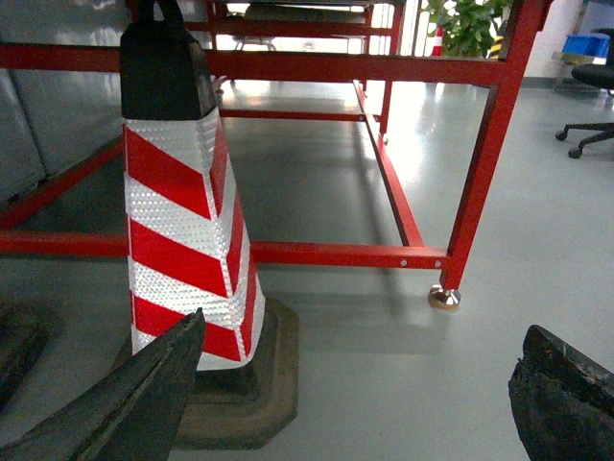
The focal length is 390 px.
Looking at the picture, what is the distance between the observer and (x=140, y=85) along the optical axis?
0.46 m

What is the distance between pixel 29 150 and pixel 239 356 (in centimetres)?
107.8

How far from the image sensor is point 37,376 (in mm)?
727

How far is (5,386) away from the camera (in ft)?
2.21

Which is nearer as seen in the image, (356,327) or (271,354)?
(271,354)

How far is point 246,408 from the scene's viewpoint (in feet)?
2.17

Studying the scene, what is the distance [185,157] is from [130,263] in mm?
186

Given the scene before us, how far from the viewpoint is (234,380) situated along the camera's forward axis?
0.65m

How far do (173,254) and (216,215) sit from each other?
8.7 centimetres

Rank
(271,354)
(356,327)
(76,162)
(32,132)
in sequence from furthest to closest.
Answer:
(76,162)
(32,132)
(356,327)
(271,354)

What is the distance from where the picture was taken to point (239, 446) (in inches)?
24.52

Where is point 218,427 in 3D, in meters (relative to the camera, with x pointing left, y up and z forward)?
(0.158, -0.312, 0.629)

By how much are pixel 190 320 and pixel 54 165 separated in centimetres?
151.5

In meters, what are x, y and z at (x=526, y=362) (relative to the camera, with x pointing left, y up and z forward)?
(-0.052, -0.031, 0.095)

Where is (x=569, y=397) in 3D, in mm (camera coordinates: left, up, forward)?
(-52, -33, 78)

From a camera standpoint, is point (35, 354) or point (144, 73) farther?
point (35, 354)

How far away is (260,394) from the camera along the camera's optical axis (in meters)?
0.68

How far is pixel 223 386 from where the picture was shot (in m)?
0.66

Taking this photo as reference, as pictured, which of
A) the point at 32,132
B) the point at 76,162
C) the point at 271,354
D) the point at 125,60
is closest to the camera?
the point at 125,60

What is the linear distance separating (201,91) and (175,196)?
14.0 centimetres

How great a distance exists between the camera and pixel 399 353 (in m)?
0.81

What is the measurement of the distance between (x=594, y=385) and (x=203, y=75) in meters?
0.53

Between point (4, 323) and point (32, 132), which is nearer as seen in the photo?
point (4, 323)
